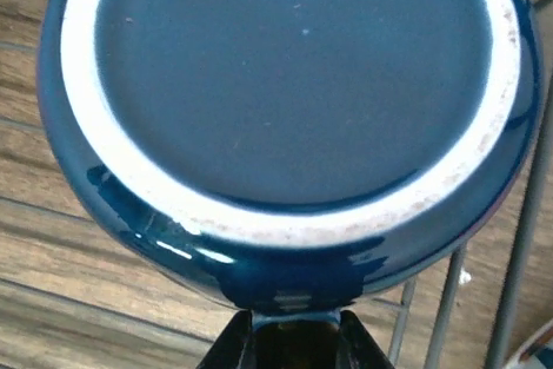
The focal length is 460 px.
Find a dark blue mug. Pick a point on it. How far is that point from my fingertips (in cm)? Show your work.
Where the fingertips would meet: at (294, 339), depth ≈ 9.5 cm
Dark blue mug: at (291, 79), depth ≈ 7.0 cm
Forward = object depth - fingertip depth = 7.0 - 9.5 = -2.5 cm
Right of the fingertips ≈ -0.1 cm
Down from the fingertips ≈ -4.9 cm
Distance = √(forward² + right² + down²) = √((-2.5)² + (-0.1)² + (-4.9)²) = 5.5 cm
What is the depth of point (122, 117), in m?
0.065
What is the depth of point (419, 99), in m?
0.068
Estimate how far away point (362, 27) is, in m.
0.072
